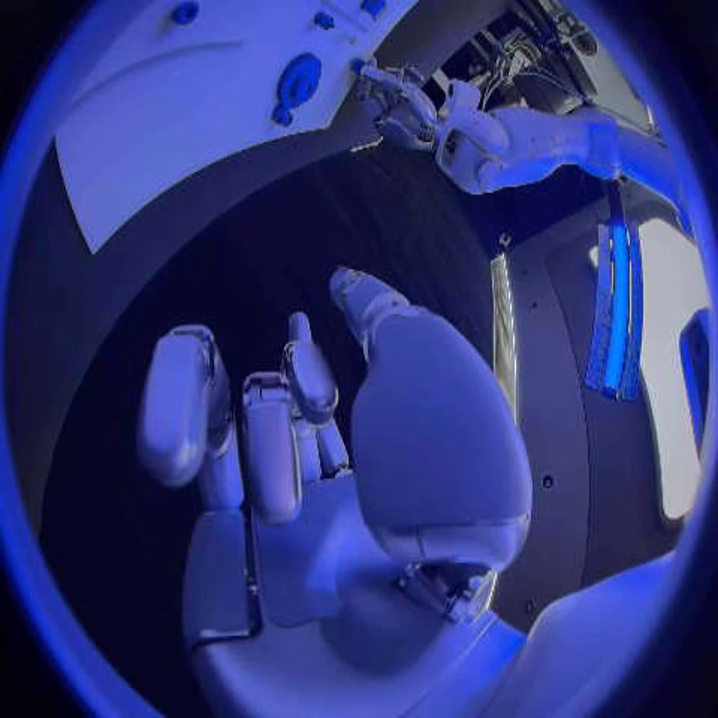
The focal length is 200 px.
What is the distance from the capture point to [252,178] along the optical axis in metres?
0.23

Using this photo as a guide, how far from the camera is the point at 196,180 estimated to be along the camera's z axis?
0.468 feet

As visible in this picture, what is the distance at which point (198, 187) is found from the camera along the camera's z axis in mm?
153

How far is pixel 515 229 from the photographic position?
202.5cm

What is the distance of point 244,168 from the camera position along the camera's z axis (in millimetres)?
202

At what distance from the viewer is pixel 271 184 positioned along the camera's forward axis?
296mm

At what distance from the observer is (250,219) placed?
0.897 feet

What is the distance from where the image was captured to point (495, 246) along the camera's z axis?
7.534 feet
